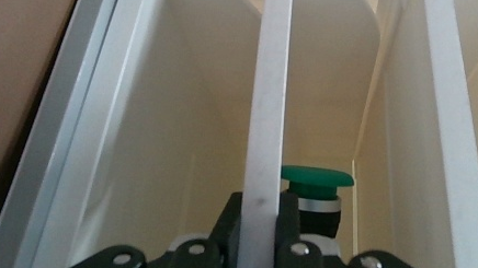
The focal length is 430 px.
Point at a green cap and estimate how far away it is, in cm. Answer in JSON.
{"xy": [309, 182], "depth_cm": 19.8}
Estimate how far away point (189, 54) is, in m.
0.26
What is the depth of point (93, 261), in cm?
11.1
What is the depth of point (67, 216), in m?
0.14
